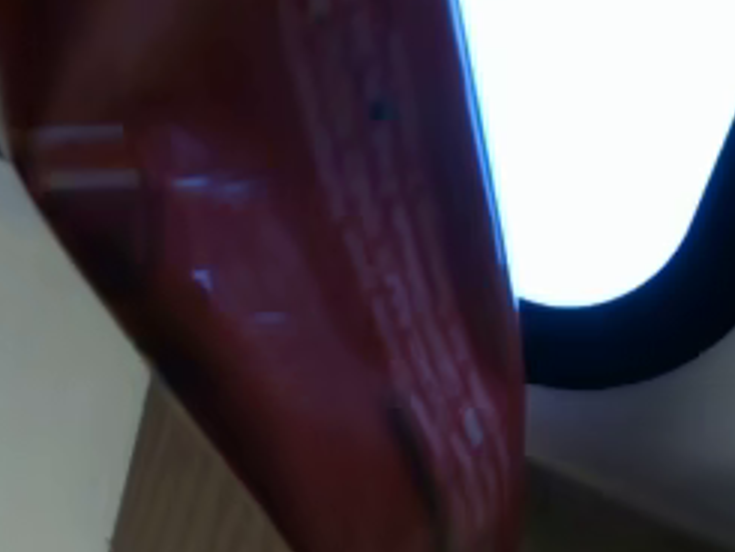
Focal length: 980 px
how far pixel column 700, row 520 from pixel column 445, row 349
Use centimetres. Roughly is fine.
Approximately 3 cm

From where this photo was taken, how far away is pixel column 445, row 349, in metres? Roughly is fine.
Approximately 0.06 m

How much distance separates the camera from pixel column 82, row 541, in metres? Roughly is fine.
Approximately 0.24 m

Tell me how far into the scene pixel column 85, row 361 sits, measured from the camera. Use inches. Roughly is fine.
Approximately 8 in

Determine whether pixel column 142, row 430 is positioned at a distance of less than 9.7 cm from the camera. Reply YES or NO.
NO

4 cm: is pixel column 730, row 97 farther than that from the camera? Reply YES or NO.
YES

